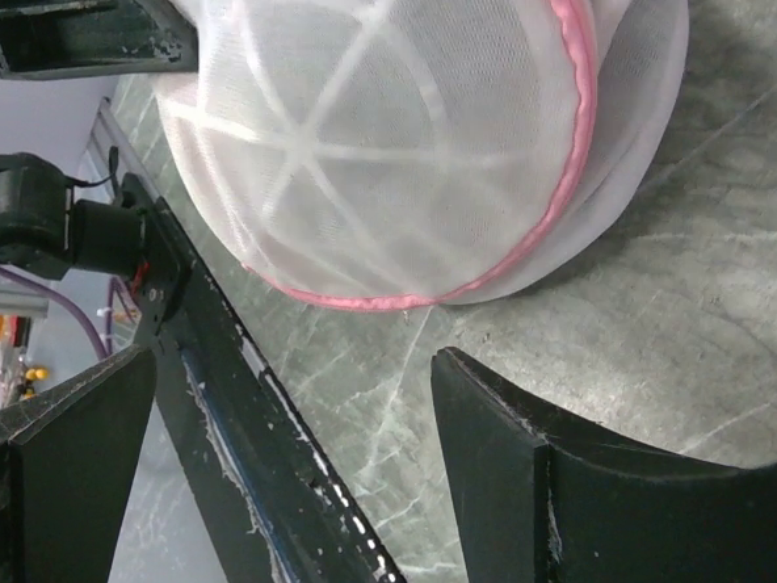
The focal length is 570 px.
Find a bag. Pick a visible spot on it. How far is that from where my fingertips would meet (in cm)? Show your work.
Where the fingertips would meet: at (292, 358), depth ~ 14.9 cm
Bag: at (414, 121), depth ~ 16.3 cm
Ahead = object depth - fingertip depth = 16.3 - 14.9 = 1.4 cm
Right of the fingertips ~ 3.4 cm
Down from the fingertips ~ -6.6 cm
Straight-line distance = sqrt(ahead**2 + right**2 + down**2) = sqrt(1.4**2 + 3.4**2 + (-6.6)**2) = 7.6 cm
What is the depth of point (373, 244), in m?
0.19
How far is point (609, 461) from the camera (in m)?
0.07
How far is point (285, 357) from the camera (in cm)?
34.2
